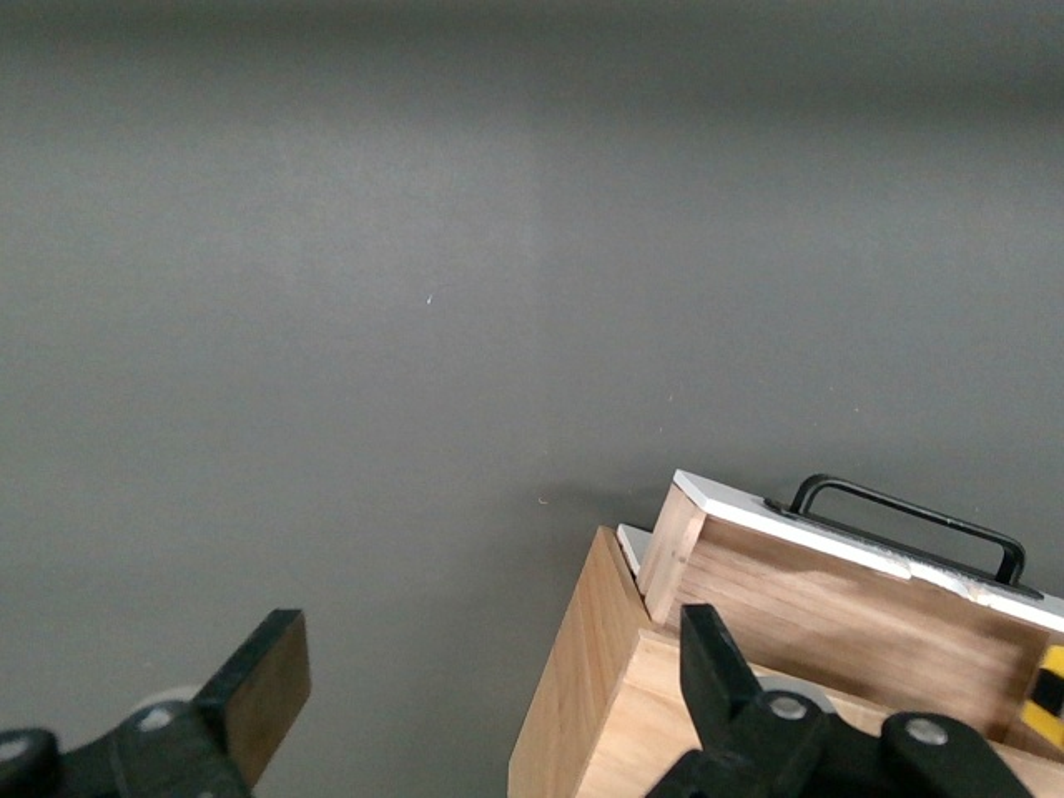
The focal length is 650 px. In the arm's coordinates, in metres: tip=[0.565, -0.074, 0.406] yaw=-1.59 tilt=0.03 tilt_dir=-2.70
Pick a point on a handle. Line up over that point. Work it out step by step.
Handle: at (1014, 557)
Where the gripper would land: (520, 425)
Error right in the image: about 0.332 m
Error up in the image: about -0.075 m
Image right, in the arm's axes = (cos(yaw), sin(yaw)) = (cos(-1.59), sin(-1.59)) = (-0.019, -1.000)
Image up, in the arm's axes = (-sin(yaw), cos(yaw)) = (1.000, -0.019)
Move = error right * image right + error up * image up = 0.332 * (-0.019, -1.000) + (-0.075) * (1.000, -0.019) = (-0.081, -0.331) m
Goal = tip + move = (0.565, -0.074) + (-0.081, -0.331) = (0.484, -0.405) m
Distance to move = sqrt((-0.081)^2 + (-0.331)^2) = 0.341 m
Already lined up (within 0.02 m)? 0.341 >= 0.02, so no
